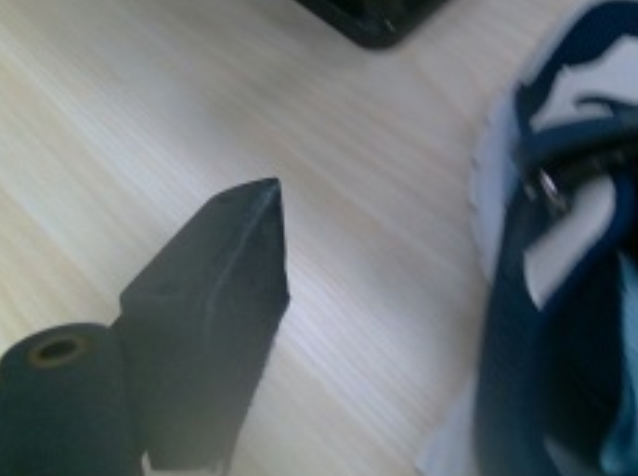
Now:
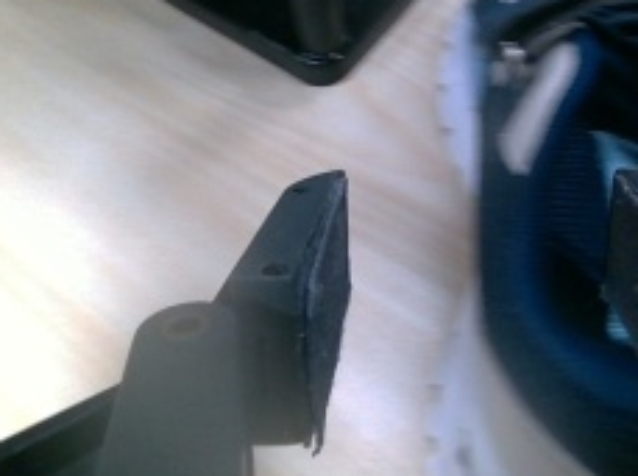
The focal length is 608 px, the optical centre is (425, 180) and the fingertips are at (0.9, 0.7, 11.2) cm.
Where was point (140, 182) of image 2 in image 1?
[209, 115]
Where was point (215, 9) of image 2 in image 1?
out of view
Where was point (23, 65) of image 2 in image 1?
[115, 5]
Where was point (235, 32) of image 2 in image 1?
out of view
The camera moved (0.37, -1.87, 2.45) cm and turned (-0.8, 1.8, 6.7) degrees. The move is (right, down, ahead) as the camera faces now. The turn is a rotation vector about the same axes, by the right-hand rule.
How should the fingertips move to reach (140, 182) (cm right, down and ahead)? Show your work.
In image 1: (209, 115)
Lens distortion: small
Corrected for the turn = (209, 115) rotated by (0.8, -1.8, -6.7) degrees = (180, 133)
Disparity in y = 133 - 182 = -49 px
Pixels from centre = 133 - 180 = -47 px
Depth = (focal length * move down - pixels from centre * move ahead) / disparity = (608 * (-1.87) - (-47) * 2.45) / (-49) = (-1136.96 - (-115.15)) / (-49) = -1021.81 / (-49) = 20.9 cm
Right of the camera = (x - centre x) * depth / focal length = (140 - 425) * 20.9 / 608 = -9.8 cm
Down from the camera = (y - centre y) * depth / focal length = (182 - 180) * 20.9 / 608 = 0.1 cm
From the fingertips = (right, down, depth) - fingertips = (-9.8, 0.1, 20.9) - (0.9, 0.7, 11.2) = (-10.7, -0.6, 9.7) cm
Is that point where the fingertips would close? no
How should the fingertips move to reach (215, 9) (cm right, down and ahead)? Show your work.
In image 1: out of view, so can't triangulate
Depth ~ 23.4 cm
Right of the camera = (x - centre x) * depth / focal length = (215 - 425) * 23.4 / 608 = -8.1 cm
Down from the camera = (y - centre y) * depth / focal length = (9 - 180) * 23.4 / 608 = -6.6 cm
From the fingertips = (right, down, depth) - fingertips = (-8.1, -6.6, 23.4) - (0.9, 0.7, 11.2) = (-9.0, -7.3, 12.2) cm
Is that point where the fingertips would close? no
